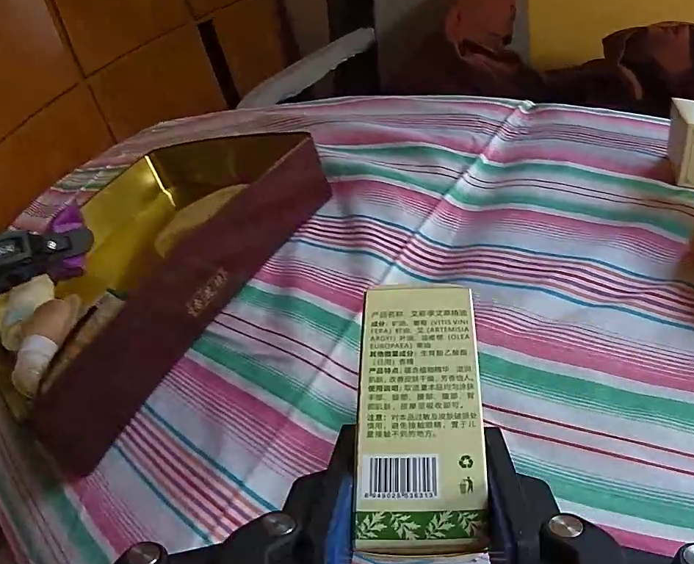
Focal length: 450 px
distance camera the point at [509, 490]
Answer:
In this image, the depth of the point at [509, 490] is roughly 3.3in.
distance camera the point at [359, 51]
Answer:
In this image, the depth of the point at [359, 51] is roughly 37.8in.
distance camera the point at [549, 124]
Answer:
In this image, the depth of the point at [549, 124] is roughly 13.9in.
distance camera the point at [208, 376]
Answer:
In this image, the depth of the point at [208, 376] is roughly 9.5in.
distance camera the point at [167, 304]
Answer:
In this image, the depth of the point at [167, 304] is roughly 9.6in.
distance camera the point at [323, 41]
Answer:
In this image, the depth of the point at [323, 41] is roughly 53.7in.
